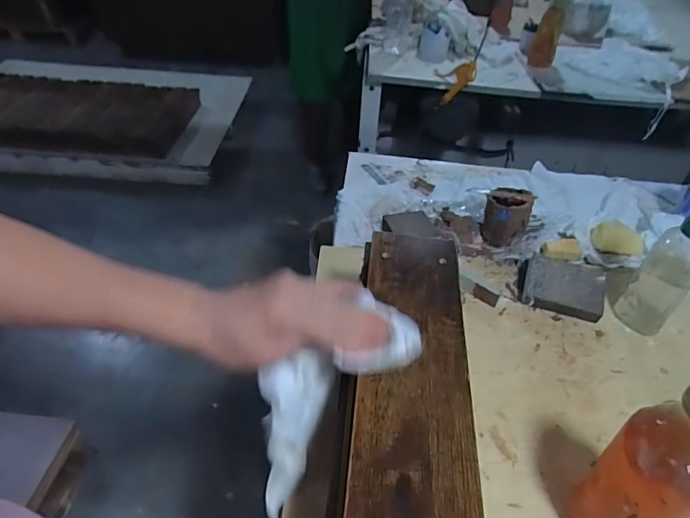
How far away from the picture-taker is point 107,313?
1.125ft

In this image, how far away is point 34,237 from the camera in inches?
13.82

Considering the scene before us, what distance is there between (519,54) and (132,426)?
1.489 m

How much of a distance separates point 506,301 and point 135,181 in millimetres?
2109

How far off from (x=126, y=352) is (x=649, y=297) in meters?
1.477

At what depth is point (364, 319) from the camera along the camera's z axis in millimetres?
368

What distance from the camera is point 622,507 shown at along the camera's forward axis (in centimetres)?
34.0

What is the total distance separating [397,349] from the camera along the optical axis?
364 millimetres

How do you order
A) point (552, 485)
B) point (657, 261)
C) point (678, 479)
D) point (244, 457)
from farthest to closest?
point (244, 457) > point (657, 261) > point (552, 485) > point (678, 479)

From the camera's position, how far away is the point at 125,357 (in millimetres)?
1527

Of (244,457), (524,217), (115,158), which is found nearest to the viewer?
(524,217)

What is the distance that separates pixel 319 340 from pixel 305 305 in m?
0.028

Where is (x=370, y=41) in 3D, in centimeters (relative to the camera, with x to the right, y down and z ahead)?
(7.4, -60.9, 132.0)

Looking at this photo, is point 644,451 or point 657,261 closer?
point 644,451

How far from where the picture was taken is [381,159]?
891mm

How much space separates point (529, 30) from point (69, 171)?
2.080m

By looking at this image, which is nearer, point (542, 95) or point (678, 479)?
point (678, 479)

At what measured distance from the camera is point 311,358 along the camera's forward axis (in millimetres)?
397

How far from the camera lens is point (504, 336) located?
570 mm

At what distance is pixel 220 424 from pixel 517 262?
3.404 feet

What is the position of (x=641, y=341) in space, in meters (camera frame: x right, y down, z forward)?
(0.376, 0.104, 0.575)

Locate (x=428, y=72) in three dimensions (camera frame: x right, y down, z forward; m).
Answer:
(0.212, -0.472, 1.180)

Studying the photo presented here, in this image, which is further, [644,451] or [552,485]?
[552,485]
